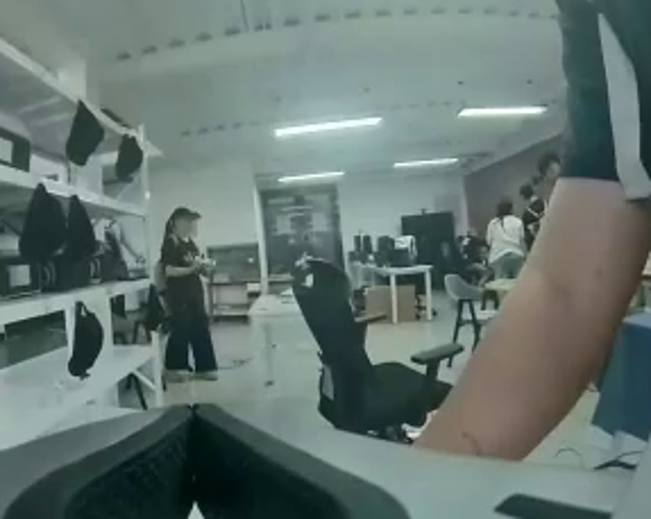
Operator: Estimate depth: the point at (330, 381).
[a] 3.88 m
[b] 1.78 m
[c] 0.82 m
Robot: b
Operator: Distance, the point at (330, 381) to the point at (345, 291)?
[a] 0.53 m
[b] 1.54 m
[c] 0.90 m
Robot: a
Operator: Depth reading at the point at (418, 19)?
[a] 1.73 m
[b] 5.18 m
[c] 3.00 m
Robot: c
